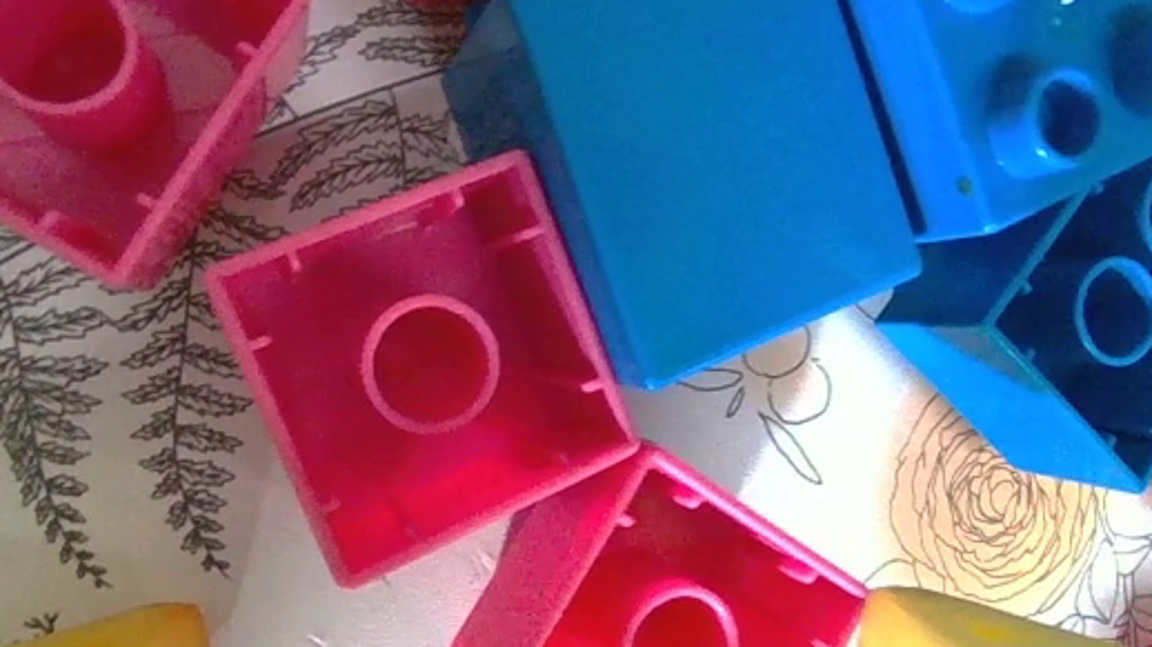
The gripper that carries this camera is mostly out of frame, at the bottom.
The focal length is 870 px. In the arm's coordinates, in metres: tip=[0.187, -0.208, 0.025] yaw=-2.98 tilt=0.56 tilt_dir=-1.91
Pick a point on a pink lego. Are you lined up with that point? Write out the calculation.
Pink lego: at (654, 639)
Spot straight below the gripper: (533, 640)
Error right in the image ≈ 0.013 m
Error up in the image ≈ -0.001 m
Image right, in the arm's axes = (cos(yaw), sin(yaw)) = (cos(-2.98), sin(-2.98)) = (-0.987, -0.161)
Image up, in the arm's axes = (-sin(yaw), cos(yaw)) = (0.161, -0.987)
Move = error right * image right + error up * image up = 0.013 * (-0.987, -0.161) + (-0.001) * (0.161, -0.987) = (-0.013, -0.001) m
Target = tip + move = (0.187, -0.208) + (-0.013, -0.001) = (0.174, -0.209) m
Length of the move = sqrt((-0.013)^2 + (-0.001)^2) = 0.013 m
Lined up (within 0.02 m)? 0.013 < 0.02, so yes
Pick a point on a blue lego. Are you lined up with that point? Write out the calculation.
Blue lego: at (1035, 50)
Spot straight below the gripper: (533, 640)
Error right in the image ≈ 0.041 m
Error up in the image ≈ 0.058 m
Image right, in the arm's axes = (cos(yaw), sin(yaw)) = (cos(-2.98), sin(-2.98)) = (-0.987, -0.161)
Image up, in the arm's axes = (-sin(yaw), cos(yaw)) = (0.161, -0.987)
Move = error right * image right + error up * image up = 0.041 * (-0.987, -0.161) + 0.058 * (0.161, -0.987) = (-0.031, -0.064) m
Target = tip + move = (0.187, -0.208) + (-0.031, -0.064) = (0.156, -0.272) m
Length of the move = sqrt((-0.031)^2 + (-0.064)^2) = 0.071 m
Lined up (within 0.02 m)? 0.071 >= 0.02, so no
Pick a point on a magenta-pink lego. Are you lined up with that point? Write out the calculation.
Magenta-pink lego: at (27, 27)
Spot straight below the gripper: (533, 640)
Error right in the image ≈ -0.048 m
Error up in the image ≈ 0.060 m
Image right, in the arm's axes = (cos(yaw), sin(yaw)) = (cos(-2.98), sin(-2.98)) = (-0.987, -0.161)
Image up, in the arm's axes = (-sin(yaw), cos(yaw)) = (0.161, -0.987)
Move = error right * image right + error up * image up = -0.048 * (-0.987, -0.161) + 0.060 * (0.161, -0.987) = (0.057, -0.051) m
Target = tip + move = (0.187, -0.208) + (0.057, -0.051) = (0.244, -0.259) m
Length of the move = sqrt(0.057^2 + (-0.051)^2) = 0.076 m
Lined up (within 0.02 m)? 0.076 >= 0.02, so no
